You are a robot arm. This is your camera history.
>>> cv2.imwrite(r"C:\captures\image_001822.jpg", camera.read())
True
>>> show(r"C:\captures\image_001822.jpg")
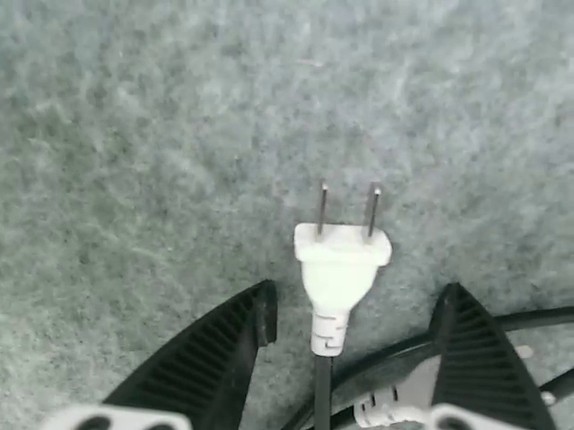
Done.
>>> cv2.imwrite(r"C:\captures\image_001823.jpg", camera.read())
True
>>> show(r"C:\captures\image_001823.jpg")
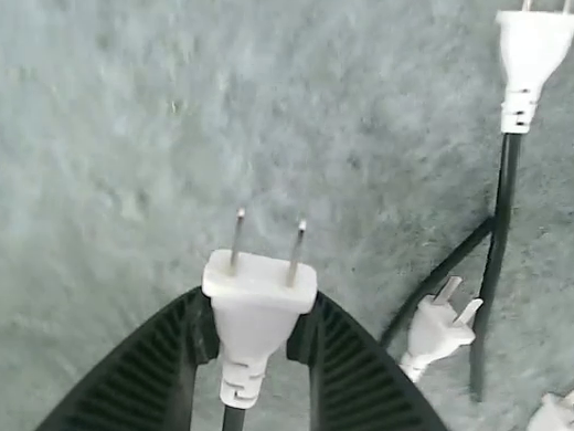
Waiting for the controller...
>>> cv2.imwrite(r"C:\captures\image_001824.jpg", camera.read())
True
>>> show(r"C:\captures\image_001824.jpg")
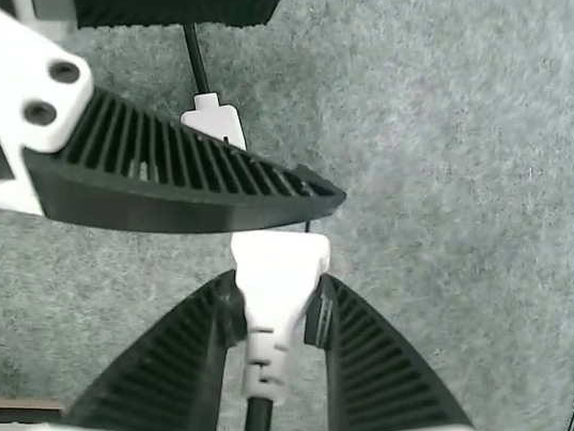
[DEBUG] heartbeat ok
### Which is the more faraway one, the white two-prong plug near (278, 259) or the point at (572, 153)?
the point at (572, 153)

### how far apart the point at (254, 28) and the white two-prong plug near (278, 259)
The distance is about 0.164 meters.

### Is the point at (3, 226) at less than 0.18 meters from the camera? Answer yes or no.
No

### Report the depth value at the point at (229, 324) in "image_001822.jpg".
It's roughly 0.104 meters from the lens.

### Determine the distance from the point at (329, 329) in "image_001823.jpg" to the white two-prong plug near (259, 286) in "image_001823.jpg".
~0.019 meters

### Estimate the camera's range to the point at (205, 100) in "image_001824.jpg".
It's about 0.245 meters away.

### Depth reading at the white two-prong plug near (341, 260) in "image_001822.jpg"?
It's about 0.113 meters away.

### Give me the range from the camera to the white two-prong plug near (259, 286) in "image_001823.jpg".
0.117 meters.

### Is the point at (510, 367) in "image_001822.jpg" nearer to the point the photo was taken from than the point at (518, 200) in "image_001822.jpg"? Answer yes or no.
Yes

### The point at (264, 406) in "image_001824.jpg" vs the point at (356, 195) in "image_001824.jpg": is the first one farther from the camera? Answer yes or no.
No

